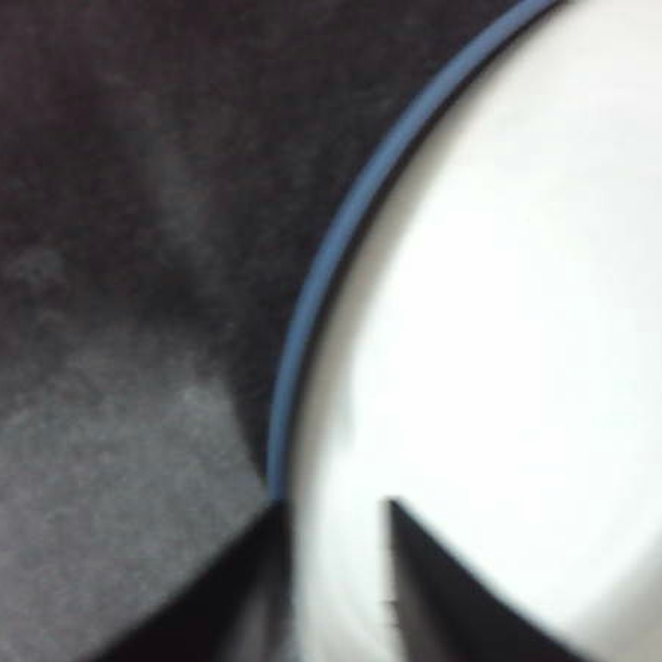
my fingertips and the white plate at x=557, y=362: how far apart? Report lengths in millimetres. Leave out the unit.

75

